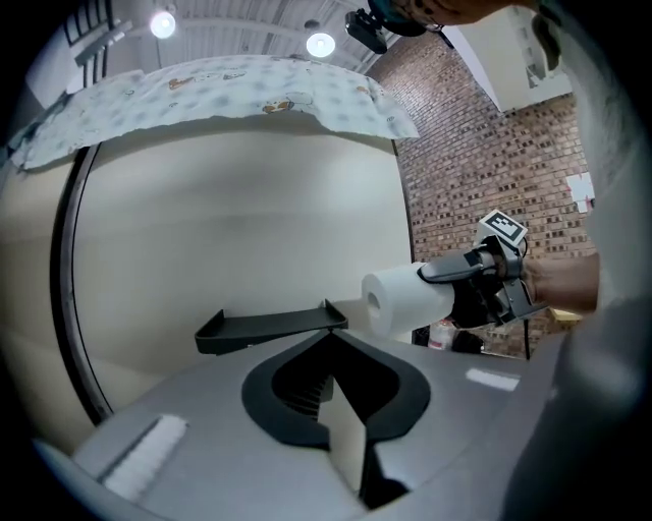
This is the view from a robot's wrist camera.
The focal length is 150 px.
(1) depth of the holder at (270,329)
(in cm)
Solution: 17.7 centimeters
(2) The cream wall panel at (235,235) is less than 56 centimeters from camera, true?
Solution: Yep
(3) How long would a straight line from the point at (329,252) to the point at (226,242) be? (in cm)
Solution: 17.9 centimeters
